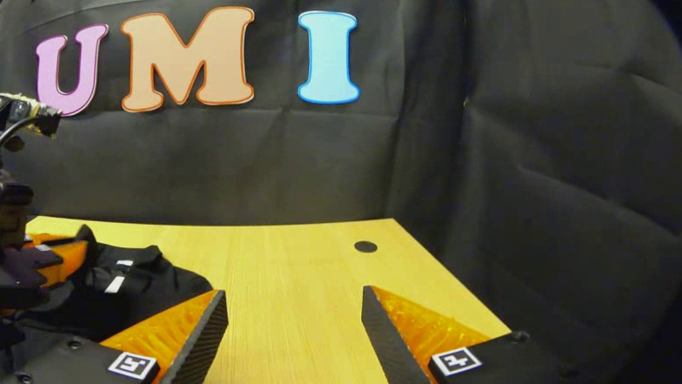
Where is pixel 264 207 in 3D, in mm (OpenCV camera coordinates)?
(-204, 47, 756)

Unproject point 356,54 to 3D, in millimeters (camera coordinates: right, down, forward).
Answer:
(57, -419, 696)

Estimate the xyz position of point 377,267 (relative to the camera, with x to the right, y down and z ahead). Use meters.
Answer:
(0.080, 0.177, 0.580)

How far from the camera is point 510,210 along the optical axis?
76.6 centimetres

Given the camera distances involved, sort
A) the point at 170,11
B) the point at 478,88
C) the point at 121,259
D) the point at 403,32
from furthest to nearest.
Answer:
the point at 478,88 > the point at 403,32 > the point at 170,11 > the point at 121,259

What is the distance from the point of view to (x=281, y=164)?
0.732 metres

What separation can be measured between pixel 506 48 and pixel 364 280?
86.6 cm

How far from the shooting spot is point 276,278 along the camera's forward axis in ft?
1.677

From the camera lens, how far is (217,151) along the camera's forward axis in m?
0.676

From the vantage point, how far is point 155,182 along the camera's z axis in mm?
649

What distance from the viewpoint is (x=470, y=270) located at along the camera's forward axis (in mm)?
896

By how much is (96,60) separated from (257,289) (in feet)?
2.610

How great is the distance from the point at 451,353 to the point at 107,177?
0.863 meters

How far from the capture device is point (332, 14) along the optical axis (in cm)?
64.2

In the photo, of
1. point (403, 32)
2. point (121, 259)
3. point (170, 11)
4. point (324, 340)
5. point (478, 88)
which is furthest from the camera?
point (478, 88)

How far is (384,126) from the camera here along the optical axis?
2.557 ft

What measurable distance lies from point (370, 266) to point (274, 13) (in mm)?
740

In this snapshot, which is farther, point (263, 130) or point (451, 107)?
point (451, 107)

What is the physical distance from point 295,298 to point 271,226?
0.321 meters

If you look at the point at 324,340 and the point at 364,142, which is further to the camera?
the point at 364,142

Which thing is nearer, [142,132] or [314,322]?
[314,322]

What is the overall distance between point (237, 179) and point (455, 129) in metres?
0.695

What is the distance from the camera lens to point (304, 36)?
2.108 ft
